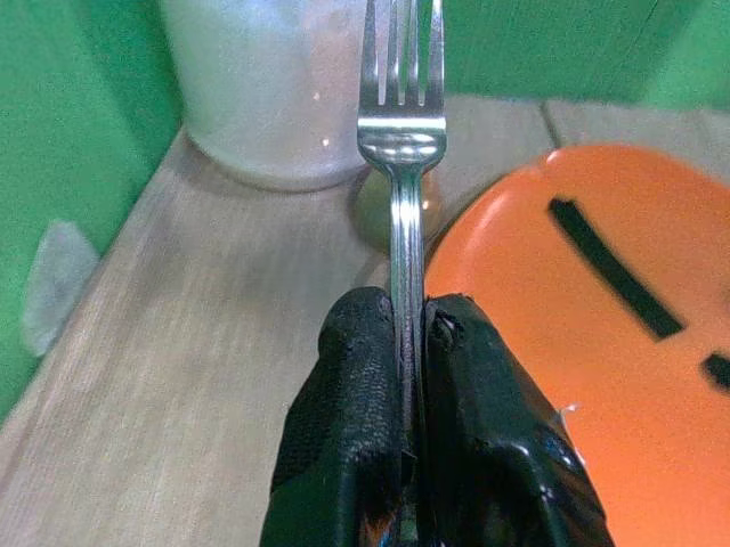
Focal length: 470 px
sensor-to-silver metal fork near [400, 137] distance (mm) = 124
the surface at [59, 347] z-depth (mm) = 188
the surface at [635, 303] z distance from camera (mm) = 218
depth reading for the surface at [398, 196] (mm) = 116
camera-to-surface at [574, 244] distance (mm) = 234
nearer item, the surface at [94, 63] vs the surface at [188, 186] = surface at [94, 63]
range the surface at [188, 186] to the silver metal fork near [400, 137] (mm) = 162
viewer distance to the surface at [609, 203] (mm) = 246
